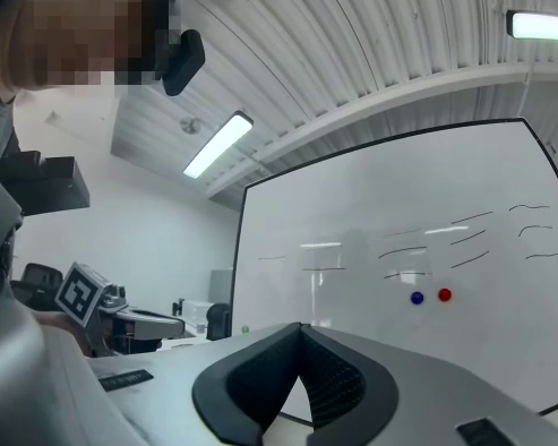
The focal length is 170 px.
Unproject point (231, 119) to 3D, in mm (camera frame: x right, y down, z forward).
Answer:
(-425, -885, 1357)

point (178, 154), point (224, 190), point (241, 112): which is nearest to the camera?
point (241, 112)

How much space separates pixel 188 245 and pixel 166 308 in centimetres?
102.5

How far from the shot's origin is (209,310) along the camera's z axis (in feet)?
4.198

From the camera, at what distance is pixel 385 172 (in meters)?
0.459

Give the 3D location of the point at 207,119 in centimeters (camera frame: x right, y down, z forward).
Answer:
(-85.5, -120.3, 181.3)

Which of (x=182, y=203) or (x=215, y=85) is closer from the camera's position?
(x=215, y=85)

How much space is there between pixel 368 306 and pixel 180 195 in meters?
3.120

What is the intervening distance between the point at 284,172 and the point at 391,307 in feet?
2.085

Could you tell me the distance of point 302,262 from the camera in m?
0.528

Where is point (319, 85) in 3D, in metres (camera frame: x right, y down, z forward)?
(0.347, -1.335, 1.377)

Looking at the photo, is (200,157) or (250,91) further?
(200,157)

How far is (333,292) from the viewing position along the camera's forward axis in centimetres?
43.5

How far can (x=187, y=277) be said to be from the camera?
2.527m

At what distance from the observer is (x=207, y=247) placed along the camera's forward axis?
289.3 centimetres

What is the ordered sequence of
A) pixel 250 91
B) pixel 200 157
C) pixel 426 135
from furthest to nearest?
pixel 200 157
pixel 250 91
pixel 426 135

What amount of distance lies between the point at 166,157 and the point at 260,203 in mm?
2457

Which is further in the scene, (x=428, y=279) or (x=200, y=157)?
(x=200, y=157)

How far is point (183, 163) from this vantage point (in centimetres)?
249.5

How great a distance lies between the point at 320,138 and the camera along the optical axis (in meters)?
1.997

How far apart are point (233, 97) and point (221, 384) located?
209.7 centimetres

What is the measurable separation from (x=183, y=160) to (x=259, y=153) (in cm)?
120.8

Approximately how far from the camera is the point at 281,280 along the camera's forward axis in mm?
552
